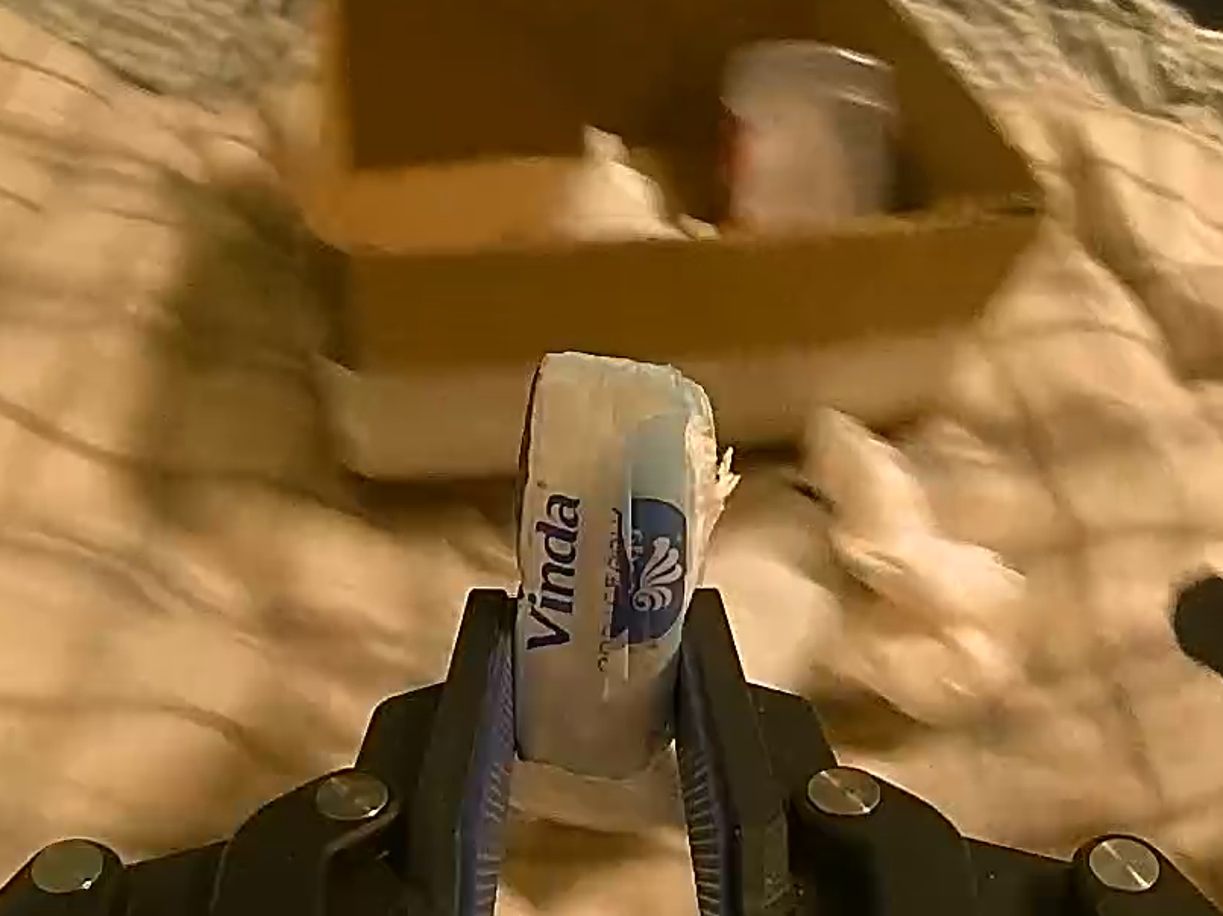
Q1. Find the distance between the box and the camera. [cm]
A1. 23.2 cm, roughly.

Q2. open gripper how much for the tissue pack? [cm]
A2. My estimate is 2.1 cm.

Q3. how long is the tissue pack
[cm]
A3. It measures roughly 4.9 cm.

Q4. Determine the distance from the tissue pack at pixel column 609, row 558 to the box at pixel column 669, row 255. [cm]
A4. Just about 14.0 cm.

